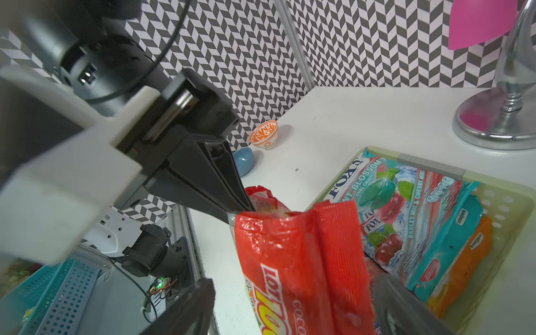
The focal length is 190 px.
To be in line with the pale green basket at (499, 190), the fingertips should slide 0.226 m right.
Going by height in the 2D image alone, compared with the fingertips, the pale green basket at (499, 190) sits higher.
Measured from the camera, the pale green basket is 0.195 m away.
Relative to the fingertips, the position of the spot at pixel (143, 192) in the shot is higher.
